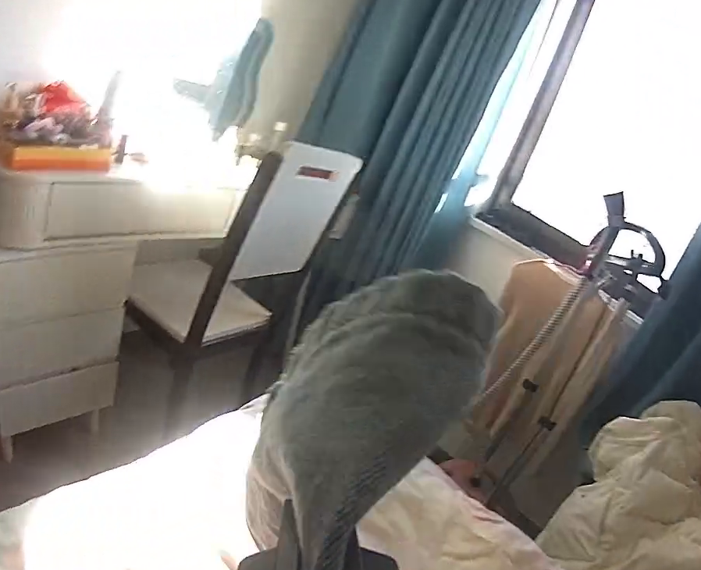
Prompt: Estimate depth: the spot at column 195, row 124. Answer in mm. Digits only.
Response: 1364

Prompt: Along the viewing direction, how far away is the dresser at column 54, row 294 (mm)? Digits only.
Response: 862

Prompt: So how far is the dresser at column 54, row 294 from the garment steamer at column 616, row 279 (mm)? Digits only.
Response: 1299

